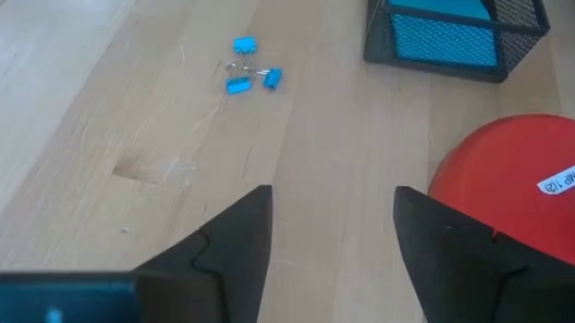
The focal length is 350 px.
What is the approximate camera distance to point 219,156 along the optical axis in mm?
222

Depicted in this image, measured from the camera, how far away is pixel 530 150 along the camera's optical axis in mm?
203

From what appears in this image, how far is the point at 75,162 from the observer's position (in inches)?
8.48

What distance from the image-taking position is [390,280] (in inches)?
7.59

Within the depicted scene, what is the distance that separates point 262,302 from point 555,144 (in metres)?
0.191

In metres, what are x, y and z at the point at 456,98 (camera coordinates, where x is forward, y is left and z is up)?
(0.251, -0.121, 0.045)

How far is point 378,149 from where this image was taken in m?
0.229

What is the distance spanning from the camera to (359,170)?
22.2 centimetres

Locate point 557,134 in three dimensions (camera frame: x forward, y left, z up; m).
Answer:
(0.209, -0.162, 0.016)

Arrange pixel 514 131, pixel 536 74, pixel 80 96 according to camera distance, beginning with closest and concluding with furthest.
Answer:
pixel 514 131 → pixel 80 96 → pixel 536 74

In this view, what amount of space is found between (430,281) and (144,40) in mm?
255

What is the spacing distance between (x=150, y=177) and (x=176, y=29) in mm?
123

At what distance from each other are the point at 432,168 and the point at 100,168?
204mm

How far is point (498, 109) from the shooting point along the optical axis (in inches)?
9.78

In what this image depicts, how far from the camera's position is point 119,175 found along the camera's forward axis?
21.3 cm

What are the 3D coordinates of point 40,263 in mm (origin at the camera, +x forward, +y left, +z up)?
(189, 129, -54)

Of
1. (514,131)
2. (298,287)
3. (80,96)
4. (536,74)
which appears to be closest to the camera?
(298,287)

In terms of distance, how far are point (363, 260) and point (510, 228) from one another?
0.077m

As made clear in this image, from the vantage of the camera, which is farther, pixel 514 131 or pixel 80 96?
pixel 80 96

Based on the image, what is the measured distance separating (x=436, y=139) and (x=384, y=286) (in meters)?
0.103

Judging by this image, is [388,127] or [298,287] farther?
[388,127]

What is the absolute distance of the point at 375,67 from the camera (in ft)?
0.854

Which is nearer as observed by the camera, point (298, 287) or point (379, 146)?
point (298, 287)
